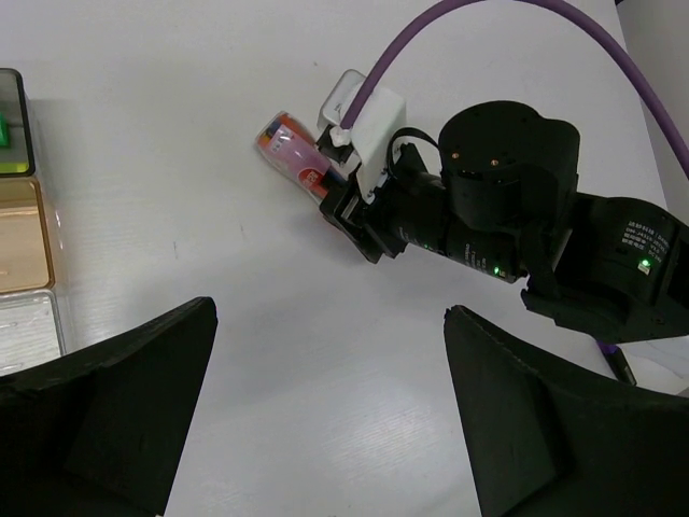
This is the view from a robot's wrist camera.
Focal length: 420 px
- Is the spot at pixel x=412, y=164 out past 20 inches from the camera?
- no
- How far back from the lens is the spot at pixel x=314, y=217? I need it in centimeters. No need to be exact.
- I'd estimate 45 centimeters.
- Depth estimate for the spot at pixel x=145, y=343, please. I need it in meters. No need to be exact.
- The depth is 0.10 meters.
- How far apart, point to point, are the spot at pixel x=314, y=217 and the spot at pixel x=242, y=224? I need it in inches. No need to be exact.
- The distance is about 3 inches.
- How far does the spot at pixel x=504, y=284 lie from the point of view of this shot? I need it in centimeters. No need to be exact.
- The camera is 54 centimeters from the spot at pixel x=504, y=284.
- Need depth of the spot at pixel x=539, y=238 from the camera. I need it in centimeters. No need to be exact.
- Looks like 25 centimeters.
